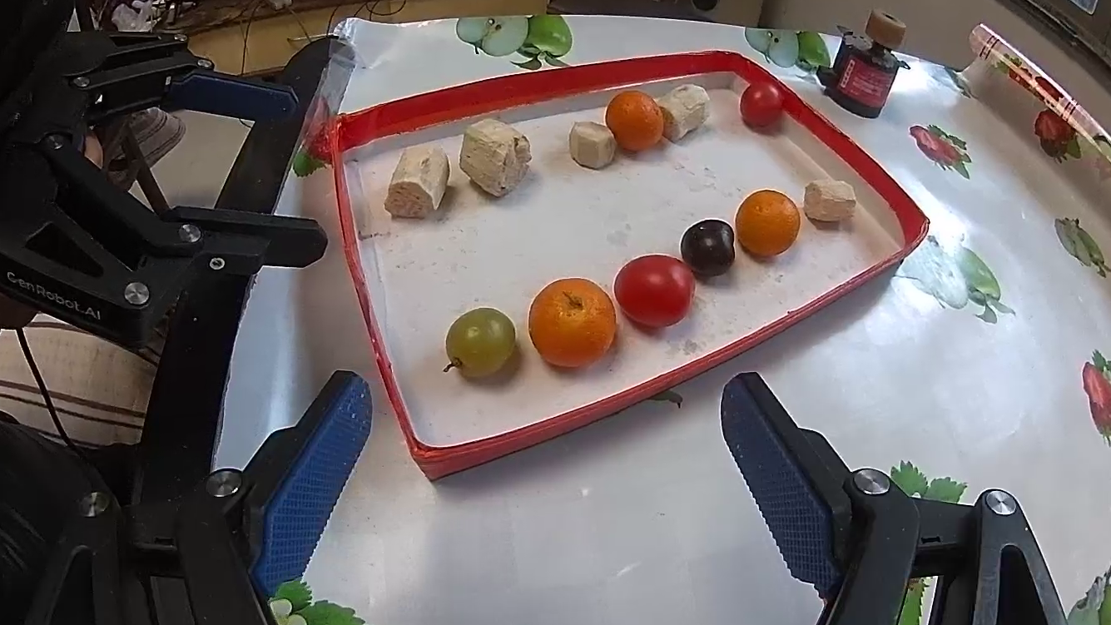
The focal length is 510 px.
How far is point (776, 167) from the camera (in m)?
0.305
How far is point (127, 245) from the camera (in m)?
0.107
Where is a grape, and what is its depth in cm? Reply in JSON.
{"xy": [481, 342], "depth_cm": 18.7}
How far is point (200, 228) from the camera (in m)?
0.127
